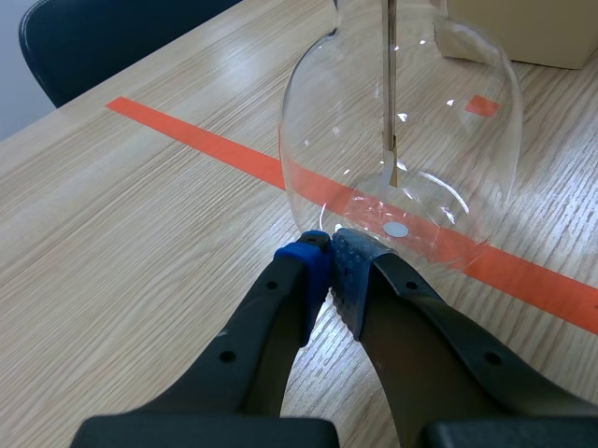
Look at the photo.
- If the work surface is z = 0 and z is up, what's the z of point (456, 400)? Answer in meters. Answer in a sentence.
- Relative to the work surface, the height of point (456, 400) is 0.071 metres.
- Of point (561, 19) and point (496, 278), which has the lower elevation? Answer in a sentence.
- The one that's lower is point (496, 278).
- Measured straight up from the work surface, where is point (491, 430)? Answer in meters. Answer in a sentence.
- Measured up from the work surface, point (491, 430) is at 0.093 metres.
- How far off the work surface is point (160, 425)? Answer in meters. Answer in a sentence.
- Measured up from the work surface, point (160, 425) is at 0.102 metres.
